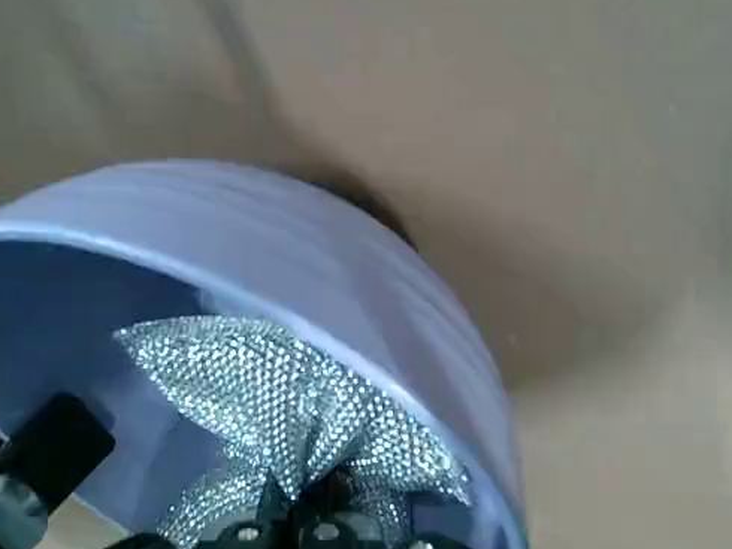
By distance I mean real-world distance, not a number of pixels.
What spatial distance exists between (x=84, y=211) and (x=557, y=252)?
3.73 inches

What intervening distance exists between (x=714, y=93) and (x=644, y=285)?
0.142ft

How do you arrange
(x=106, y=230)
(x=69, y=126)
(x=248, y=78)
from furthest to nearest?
(x=69, y=126), (x=248, y=78), (x=106, y=230)

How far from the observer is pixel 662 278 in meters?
0.124

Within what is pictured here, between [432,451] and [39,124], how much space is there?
13.2cm

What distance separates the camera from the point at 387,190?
131 mm

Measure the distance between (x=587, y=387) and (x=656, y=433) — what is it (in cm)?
2.3

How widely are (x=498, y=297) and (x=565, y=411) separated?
43mm

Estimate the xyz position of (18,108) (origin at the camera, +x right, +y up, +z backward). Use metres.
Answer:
(-0.093, 0.044, -0.149)

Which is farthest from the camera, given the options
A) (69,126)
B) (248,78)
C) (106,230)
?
(69,126)

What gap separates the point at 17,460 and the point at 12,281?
49mm

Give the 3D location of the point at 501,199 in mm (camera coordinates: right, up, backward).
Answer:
(28, 16, -123)

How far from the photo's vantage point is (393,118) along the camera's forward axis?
0.389ft

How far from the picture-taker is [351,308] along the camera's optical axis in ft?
0.294

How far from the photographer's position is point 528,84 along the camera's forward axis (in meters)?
0.106

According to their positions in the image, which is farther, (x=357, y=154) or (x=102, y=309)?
(x=102, y=309)

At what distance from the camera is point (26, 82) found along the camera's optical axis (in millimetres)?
142

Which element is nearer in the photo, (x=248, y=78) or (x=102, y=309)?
(x=248, y=78)

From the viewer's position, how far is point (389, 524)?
13.1 cm

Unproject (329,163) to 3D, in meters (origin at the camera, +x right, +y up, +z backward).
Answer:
(-0.008, 0.025, -0.131)

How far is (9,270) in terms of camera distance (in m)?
0.129

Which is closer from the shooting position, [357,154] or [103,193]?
[103,193]

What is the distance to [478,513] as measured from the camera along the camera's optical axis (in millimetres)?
131
